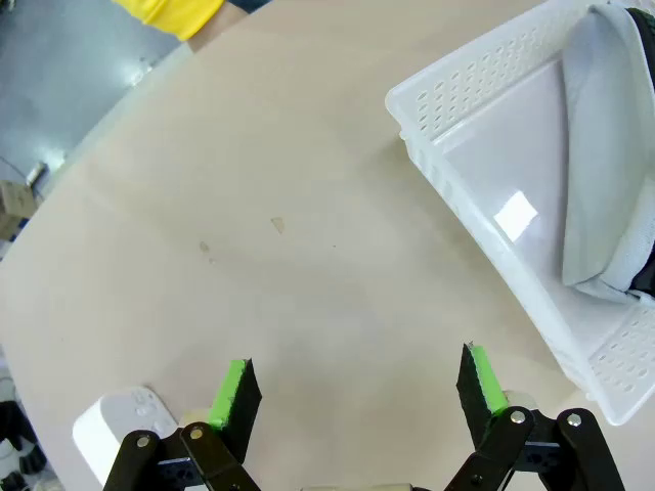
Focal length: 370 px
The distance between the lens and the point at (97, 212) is 11.7 inches.
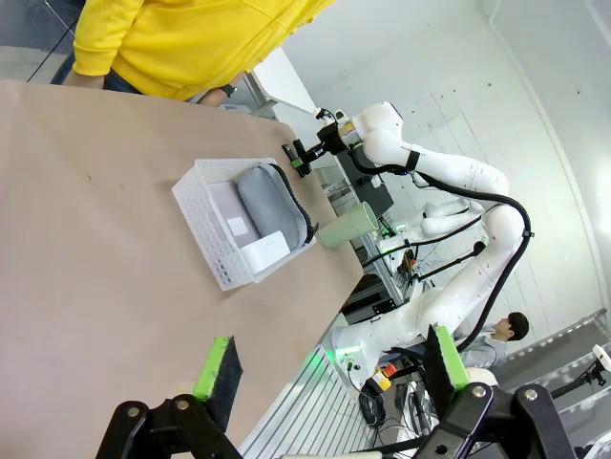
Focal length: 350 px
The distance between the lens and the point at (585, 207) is 90.4 inches.
